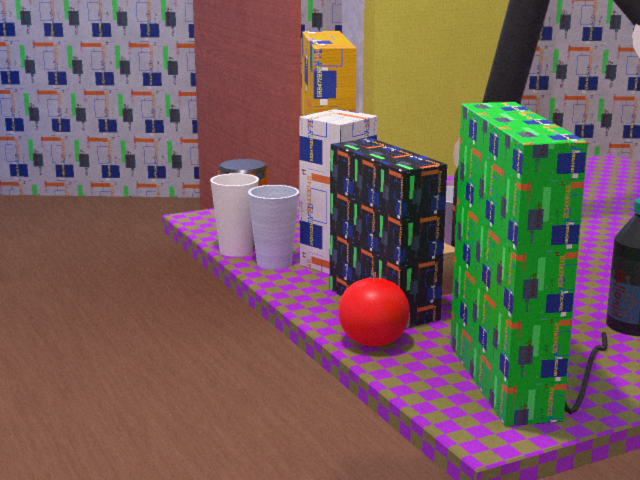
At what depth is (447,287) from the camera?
1313 mm

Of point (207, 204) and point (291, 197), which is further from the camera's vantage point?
point (207, 204)

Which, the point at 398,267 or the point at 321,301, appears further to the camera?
the point at 321,301

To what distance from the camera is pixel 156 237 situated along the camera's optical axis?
13.519ft

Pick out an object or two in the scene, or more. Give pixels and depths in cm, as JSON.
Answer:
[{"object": "box", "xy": [516, 257], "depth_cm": 93.1}]

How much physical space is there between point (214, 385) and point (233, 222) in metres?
1.511

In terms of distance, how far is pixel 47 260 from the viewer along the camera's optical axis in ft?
12.651

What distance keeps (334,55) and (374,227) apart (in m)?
0.304

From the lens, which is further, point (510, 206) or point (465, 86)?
point (465, 86)

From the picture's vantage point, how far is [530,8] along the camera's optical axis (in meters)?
1.391

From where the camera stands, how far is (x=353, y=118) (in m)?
1.343

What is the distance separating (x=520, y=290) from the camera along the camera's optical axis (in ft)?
3.092

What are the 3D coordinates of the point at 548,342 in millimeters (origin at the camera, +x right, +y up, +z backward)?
(216, -97, -964)

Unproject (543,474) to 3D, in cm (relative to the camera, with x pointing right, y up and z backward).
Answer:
(20.8, -21.8, -95.1)

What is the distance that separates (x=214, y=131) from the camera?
3710mm

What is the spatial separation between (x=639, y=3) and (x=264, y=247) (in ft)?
1.946

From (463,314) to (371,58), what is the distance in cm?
203.5

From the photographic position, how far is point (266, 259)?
1398mm
